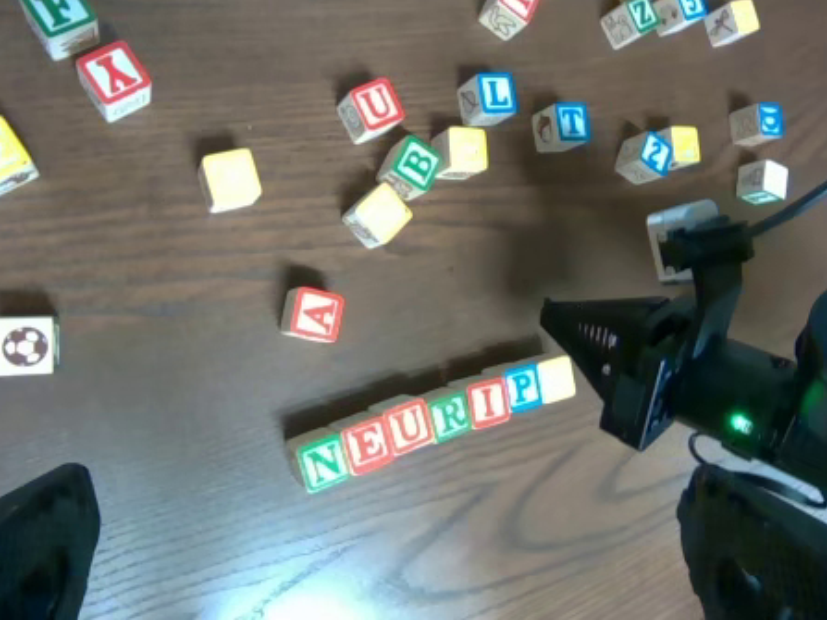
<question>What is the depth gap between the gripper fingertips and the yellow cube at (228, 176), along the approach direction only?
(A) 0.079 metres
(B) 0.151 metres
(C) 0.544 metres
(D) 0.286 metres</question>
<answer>(D) 0.286 metres</answer>
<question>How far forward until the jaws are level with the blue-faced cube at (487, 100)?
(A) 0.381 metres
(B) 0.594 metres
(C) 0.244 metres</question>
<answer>(A) 0.381 metres</answer>
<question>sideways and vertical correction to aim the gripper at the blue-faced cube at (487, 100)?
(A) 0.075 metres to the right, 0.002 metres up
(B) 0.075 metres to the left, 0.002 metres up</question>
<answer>(A) 0.075 metres to the right, 0.002 metres up</answer>
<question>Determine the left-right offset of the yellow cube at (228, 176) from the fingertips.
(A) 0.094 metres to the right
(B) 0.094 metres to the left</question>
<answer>(B) 0.094 metres to the left</answer>
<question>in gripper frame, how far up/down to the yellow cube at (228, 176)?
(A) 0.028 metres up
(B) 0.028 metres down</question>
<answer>(B) 0.028 metres down</answer>
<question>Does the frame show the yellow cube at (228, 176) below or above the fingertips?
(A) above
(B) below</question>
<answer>(A) above</answer>
